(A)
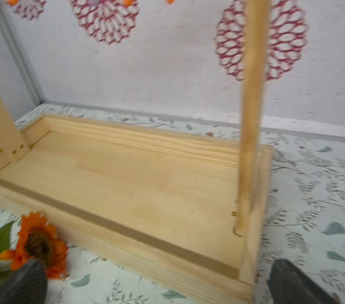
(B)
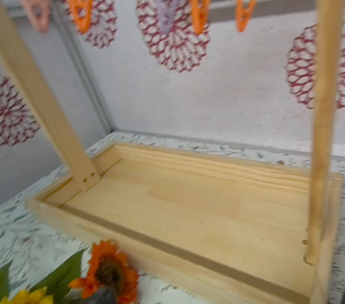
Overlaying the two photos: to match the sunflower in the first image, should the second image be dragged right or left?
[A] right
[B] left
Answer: [B] left
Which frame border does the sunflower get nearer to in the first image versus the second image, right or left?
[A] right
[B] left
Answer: [B] left
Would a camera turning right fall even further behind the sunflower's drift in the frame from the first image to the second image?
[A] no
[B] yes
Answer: [A] no
